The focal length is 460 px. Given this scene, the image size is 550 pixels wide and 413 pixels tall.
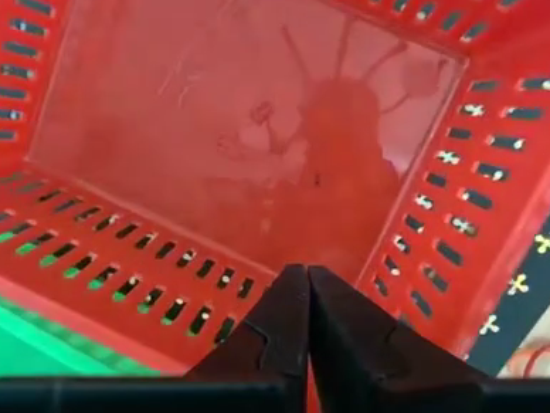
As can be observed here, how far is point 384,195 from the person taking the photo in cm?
15.3

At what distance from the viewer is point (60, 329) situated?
114 millimetres

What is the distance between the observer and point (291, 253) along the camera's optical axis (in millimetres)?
164

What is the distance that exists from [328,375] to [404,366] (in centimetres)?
2.5

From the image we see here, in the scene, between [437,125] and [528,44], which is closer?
[528,44]

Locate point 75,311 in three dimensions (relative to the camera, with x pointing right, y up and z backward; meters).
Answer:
(-0.049, -0.026, -0.111)

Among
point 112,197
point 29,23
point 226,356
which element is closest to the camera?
point 226,356

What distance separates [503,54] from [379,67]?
0.118 feet

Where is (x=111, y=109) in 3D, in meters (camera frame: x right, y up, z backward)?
(-0.057, 0.034, -0.158)

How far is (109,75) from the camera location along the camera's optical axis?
6.16 inches

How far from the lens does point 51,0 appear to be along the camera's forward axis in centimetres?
14.7

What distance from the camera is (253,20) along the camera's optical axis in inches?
5.85

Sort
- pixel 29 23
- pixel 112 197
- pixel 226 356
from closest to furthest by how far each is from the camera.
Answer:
pixel 226 356 → pixel 29 23 → pixel 112 197

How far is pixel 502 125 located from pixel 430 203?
3.1 cm

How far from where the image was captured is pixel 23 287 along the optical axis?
0.363 feet

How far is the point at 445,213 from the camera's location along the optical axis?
0.415 feet

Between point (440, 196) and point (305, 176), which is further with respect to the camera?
point (305, 176)

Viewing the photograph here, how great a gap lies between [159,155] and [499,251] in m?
0.110

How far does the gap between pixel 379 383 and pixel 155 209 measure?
121 millimetres

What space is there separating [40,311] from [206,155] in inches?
2.85

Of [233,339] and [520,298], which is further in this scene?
[520,298]

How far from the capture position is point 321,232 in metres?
0.158

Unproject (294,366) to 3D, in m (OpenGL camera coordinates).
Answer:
(0.003, -0.022, -0.062)
